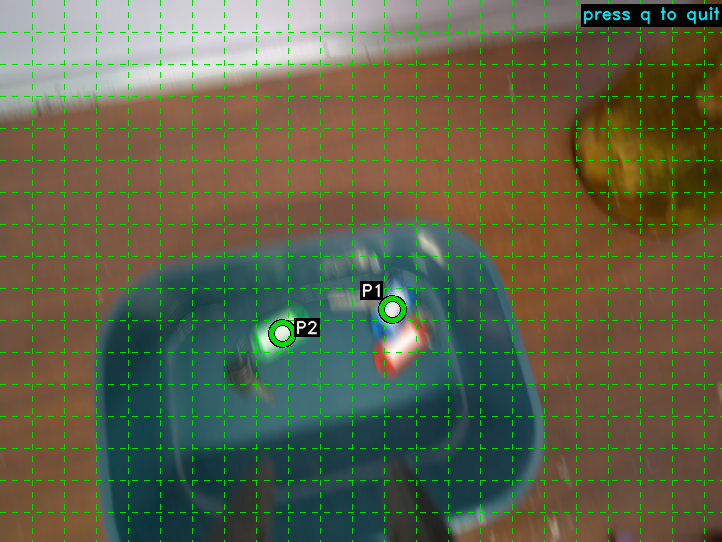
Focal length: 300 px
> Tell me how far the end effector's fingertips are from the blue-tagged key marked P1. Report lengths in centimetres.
Around 15.9 cm.
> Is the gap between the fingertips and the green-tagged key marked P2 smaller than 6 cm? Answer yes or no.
No.
